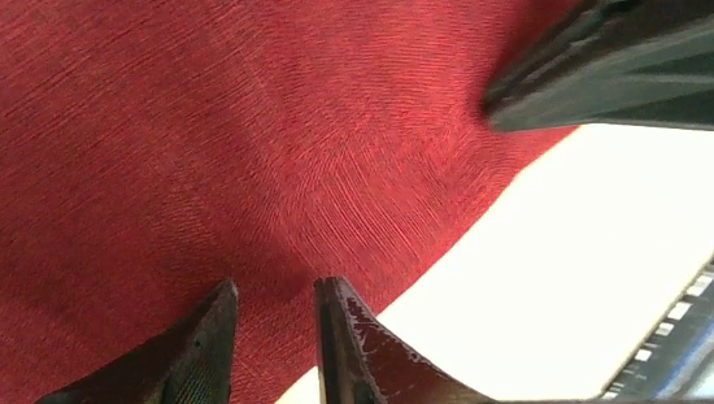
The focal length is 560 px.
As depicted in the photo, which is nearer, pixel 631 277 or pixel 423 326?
pixel 423 326

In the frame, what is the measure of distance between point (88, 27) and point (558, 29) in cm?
11.5

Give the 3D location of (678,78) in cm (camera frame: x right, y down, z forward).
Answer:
(7.7, -3.0, 14.0)

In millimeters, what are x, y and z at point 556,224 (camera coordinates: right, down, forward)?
(79, 9, 231)

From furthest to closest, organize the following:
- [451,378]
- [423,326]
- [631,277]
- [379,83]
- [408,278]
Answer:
[631,277] > [423,326] > [408,278] > [379,83] > [451,378]

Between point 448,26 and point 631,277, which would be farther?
point 631,277

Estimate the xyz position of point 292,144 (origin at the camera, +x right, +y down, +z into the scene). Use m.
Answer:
(-0.016, -0.014, 0.136)

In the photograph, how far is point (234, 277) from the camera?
0.141 metres

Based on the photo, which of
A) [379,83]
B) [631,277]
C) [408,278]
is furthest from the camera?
[631,277]

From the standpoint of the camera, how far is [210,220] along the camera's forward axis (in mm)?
131

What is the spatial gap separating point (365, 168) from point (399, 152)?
0.47 inches

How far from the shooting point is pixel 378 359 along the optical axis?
0.304 ft

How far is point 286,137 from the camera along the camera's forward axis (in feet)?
0.441

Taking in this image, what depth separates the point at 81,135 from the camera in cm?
10.6

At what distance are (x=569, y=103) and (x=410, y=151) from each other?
4.5cm

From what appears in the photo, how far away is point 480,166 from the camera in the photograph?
7.09 inches

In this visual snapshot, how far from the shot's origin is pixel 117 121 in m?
0.109

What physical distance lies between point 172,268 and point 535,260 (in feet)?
0.510

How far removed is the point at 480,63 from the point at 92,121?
108 mm

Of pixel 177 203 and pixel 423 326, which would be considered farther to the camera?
pixel 423 326

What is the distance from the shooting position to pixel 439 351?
22.0 cm

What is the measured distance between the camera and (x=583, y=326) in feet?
0.950

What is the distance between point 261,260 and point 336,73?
51 mm
